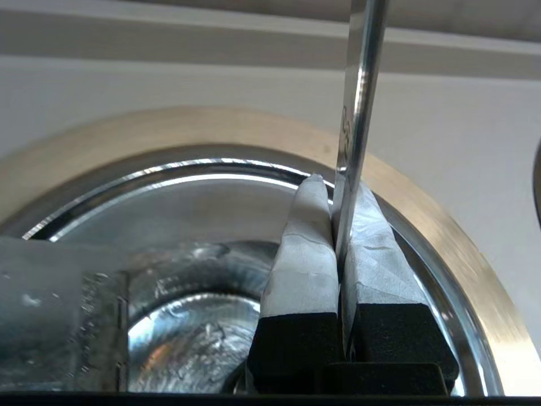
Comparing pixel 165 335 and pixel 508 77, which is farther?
pixel 508 77

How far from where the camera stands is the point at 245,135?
0.736 ft

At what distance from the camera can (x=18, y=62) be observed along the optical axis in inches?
8.85

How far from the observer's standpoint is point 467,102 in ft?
0.995

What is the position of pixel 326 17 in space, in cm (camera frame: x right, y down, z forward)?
(4.2, -13.9, 27.4)

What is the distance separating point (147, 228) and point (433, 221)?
0.167 m

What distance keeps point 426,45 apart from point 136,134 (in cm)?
22.1

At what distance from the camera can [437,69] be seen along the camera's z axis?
0.301m

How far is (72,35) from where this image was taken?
0.220m

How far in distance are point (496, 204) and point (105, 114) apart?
0.265m

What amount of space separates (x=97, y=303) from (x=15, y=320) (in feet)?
0.088

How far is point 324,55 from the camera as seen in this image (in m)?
0.269

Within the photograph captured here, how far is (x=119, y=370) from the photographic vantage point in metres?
0.147

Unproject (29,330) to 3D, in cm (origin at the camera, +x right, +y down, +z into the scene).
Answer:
(-8.7, 4.6, 13.7)

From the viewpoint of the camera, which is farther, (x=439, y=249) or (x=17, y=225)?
(x=439, y=249)

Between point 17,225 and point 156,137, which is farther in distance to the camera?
point 156,137

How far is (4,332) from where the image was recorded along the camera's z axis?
13.4 cm

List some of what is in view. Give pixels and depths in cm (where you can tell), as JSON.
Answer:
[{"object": "thin hook-tipped ladle handle", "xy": [358, 84]}, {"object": "brass-toned flange", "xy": [106, 141], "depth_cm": 20.1}]
